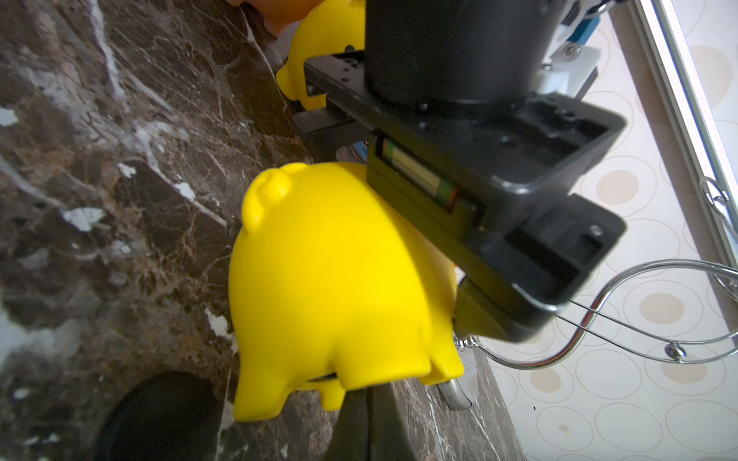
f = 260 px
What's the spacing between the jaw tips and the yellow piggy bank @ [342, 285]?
1.6 in
